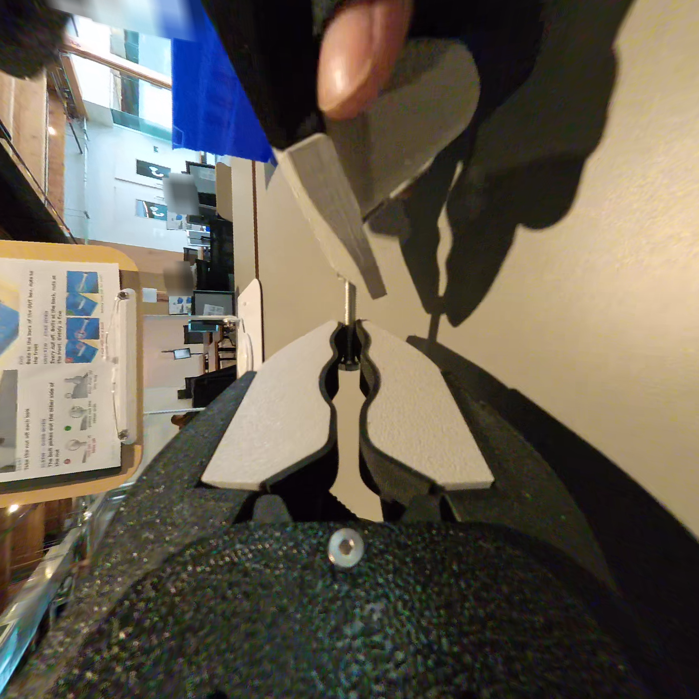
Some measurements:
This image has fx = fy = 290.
Question: What's the camera's distance to the surface at (523, 443)?
A. 3.7 centimetres
B. 7.3 centimetres
Answer: B

Question: What's the z-distance of the surface at (655, 343) from the camera?
A. 12.9 centimetres
B. 4.5 centimetres
C. 7.6 centimetres
D. 21.7 centimetres
Answer: C

Question: From the camera's point of view, is the surface at (660, 389) or the surface at (426, 302) farther away?
A. the surface at (426, 302)
B. the surface at (660, 389)
Answer: A

Question: Depth to the surface at (16, 659), please.
A. 643.0 centimetres
B. 292.8 centimetres
C. 133.3 centimetres
Answer: B

Question: Depth reading at the surface at (693, 249)?
A. 12.3 centimetres
B. 7.1 centimetres
C. 4.1 centimetres
D. 21.5 centimetres
Answer: B

Question: Where along the depth axis is the surface at (602, 221), counting from the camera?
A. 15.4 centimetres
B. 8.6 centimetres
C. 27.5 centimetres
Answer: B

Question: Report the point-to-point distance between the surface at (16, 659) and the surface at (523, 443).
A. 537.6 centimetres
B. 2231.0 centimetres
C. 1095.2 centimetres
Answer: A

